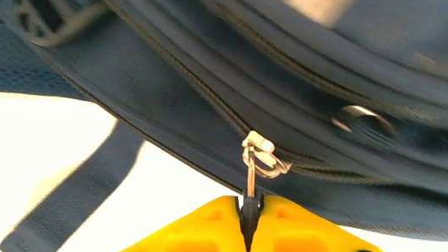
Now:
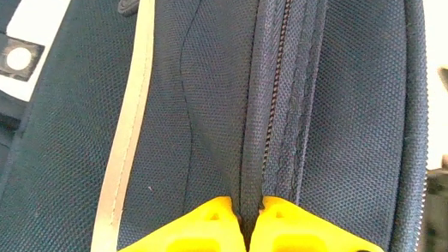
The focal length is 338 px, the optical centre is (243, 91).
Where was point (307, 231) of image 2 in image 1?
on the gripper
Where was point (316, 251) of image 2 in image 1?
on the gripper
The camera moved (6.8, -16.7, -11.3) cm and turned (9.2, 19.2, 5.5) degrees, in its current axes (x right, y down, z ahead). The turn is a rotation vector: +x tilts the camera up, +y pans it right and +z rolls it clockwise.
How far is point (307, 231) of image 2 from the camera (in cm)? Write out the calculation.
Match in image 1: it moves with the camera, so can't triangulate
Depth ≈ 7.1 cm
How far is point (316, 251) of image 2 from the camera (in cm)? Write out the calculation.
Match in image 1: it moves with the camera, so can't triangulate
Depth ≈ 7.1 cm
